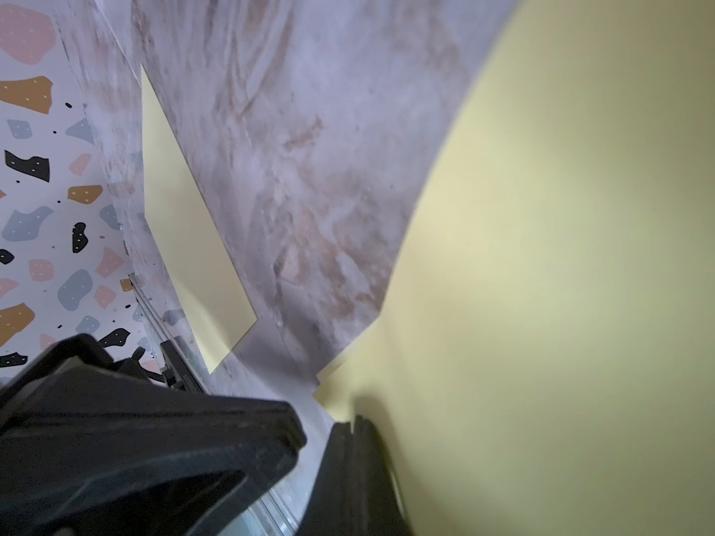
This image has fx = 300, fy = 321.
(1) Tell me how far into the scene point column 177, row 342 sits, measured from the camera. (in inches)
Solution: Roughly 13.0 in.
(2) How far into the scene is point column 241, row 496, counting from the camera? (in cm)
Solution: Roughly 8.8 cm.
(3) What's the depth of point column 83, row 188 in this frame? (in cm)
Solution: Roughly 43.5 cm.
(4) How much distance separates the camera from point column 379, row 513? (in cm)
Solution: Roughly 6.1 cm.
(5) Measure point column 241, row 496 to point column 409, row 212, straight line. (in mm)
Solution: Roughly 90 mm.
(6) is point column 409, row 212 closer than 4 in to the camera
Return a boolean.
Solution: True
